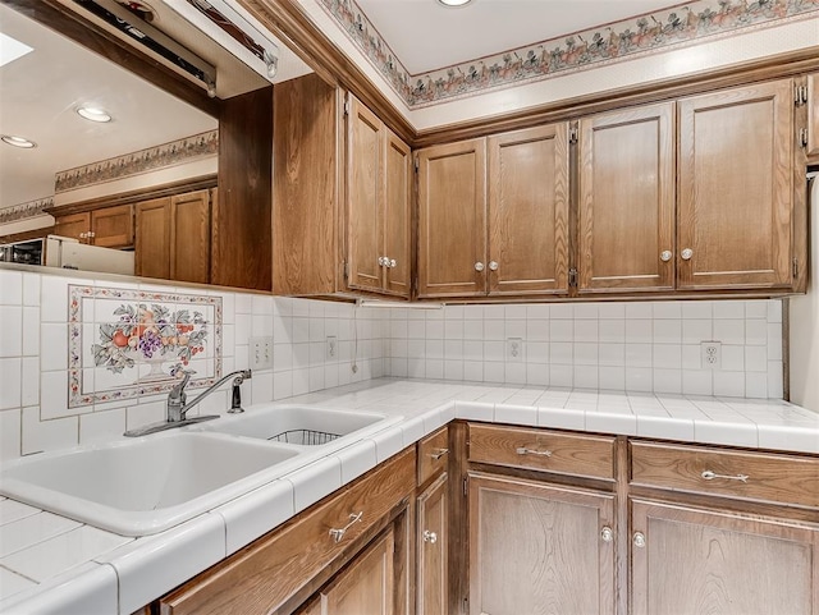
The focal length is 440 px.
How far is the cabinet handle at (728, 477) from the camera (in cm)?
135.1
